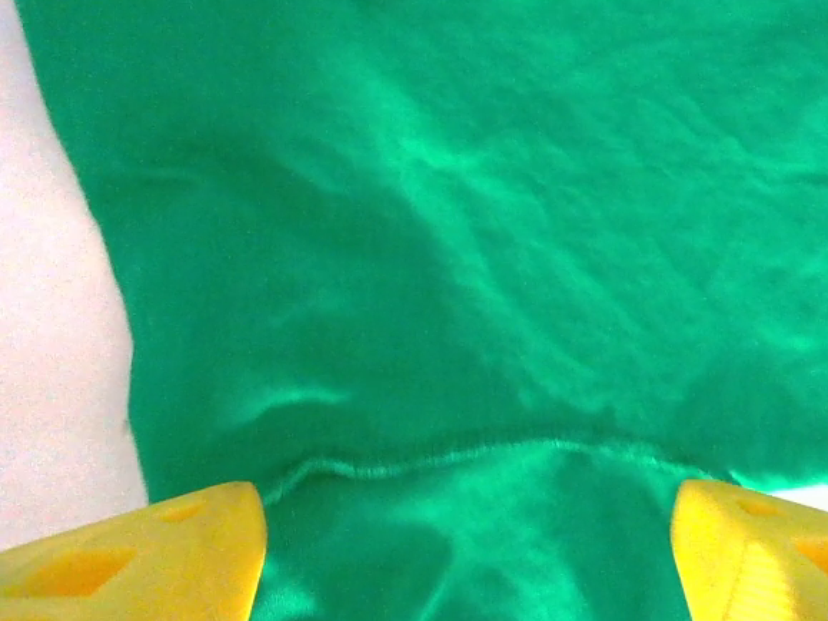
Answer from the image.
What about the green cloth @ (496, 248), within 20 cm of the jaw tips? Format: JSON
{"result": true}
